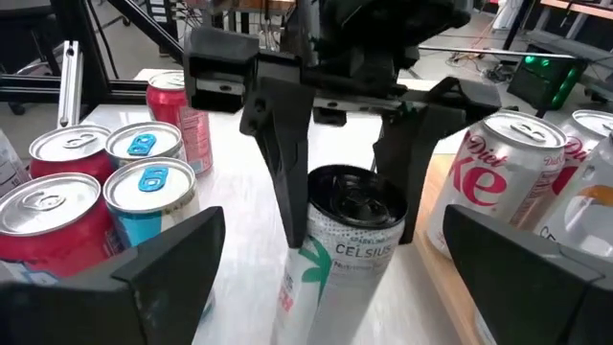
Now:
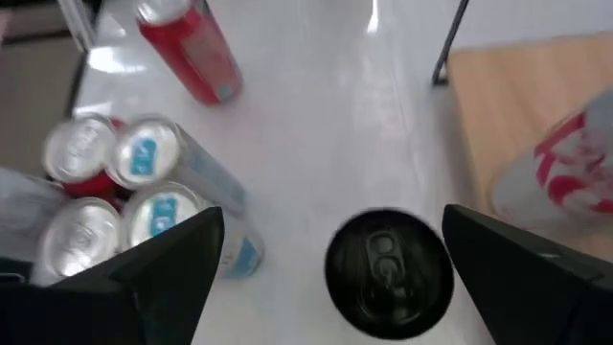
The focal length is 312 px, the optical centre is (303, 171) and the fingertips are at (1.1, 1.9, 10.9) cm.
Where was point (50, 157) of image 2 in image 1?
[36, 148]
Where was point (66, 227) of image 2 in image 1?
[33, 192]
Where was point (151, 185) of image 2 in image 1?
[145, 158]
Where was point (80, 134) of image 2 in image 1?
[77, 137]
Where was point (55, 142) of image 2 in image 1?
[46, 140]
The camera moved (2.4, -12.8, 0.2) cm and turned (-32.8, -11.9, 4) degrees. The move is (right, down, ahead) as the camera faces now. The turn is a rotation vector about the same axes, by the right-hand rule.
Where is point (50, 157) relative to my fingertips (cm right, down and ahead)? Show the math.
In image 1: (36, 148)
Lens distortion: small
Corrected for the turn = (36, 148) rotated by (32.8, 11.9, -4) degrees = (86, -23)
Parallax in y = -23 − 157 = -180 px
Pixels from centre = -23 − 171 = -194 px
Depth = (focal length × move down − pixels from centre × move ahead) / parallax = (312 × (-12.8) − (-194) × 0.2) / (-180) = (-3993.6 − (-38.8)) / (-180) = -3954.8 / (-180) = 22.0 cm
Right of the camera ≈ -18.1 cm
Down from the camera ≈ -1.0 cm
From the fingertips = (right, down, depth) − fingertips = (-18.1, -1.0, 22.0) − (1.1, 1.9, 10.9) = (-19.2, -2.9, 11.1) cm
Would closing now pinch that exact spot? no
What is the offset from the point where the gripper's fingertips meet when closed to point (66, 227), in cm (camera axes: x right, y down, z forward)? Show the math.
In image 1: (33, 192)
Lens distortion: small
Corrected for the turn = (33, 192) rotated by (32.8, 11.9, -4) degrees = (105, 27)
Parallax in y = 27 − 227 = -200 px
Pixels from centre = 27 − 171 = -144 px
Depth = (focal length × move down − pixels from centre × move ahead) / parallax = (312 × (-12.8) − (-144) × 0.2) / (-200) = (-3993.6 − (-28.8)) / (-200) = -3964.8 / (-200) = 19.8 cm
Right of the camera ≈ -15.3 cm
Down from the camera ≈ 3.6 cm
From the fingertips = (right, down, depth) − fingertips = (-15.3, 3.6, 19.8) − (1.1, 1.9, 10.9) = (-16.4, 1.7, 8.9) cm
Would closing now pinch that exact spot? no
